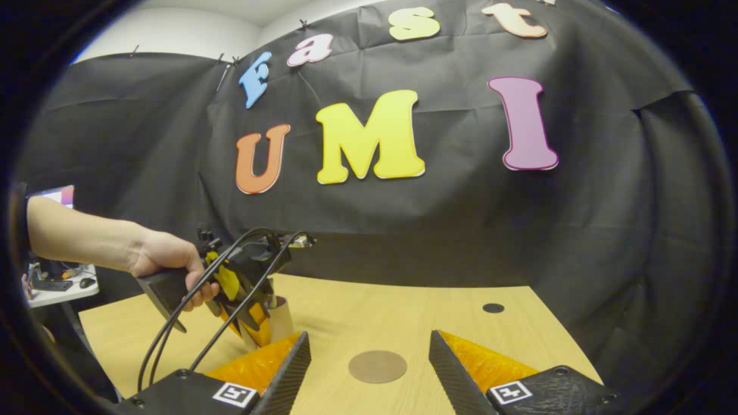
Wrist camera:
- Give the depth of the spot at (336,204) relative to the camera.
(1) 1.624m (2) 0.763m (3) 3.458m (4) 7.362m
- 2
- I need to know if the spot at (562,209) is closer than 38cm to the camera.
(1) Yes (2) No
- 2
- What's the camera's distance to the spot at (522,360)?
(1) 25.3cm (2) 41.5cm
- 1
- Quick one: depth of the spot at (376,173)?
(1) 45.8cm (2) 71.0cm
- 2
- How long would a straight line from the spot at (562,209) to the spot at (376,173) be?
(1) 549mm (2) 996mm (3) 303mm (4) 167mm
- 1
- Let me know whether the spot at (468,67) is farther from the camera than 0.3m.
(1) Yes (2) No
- 1
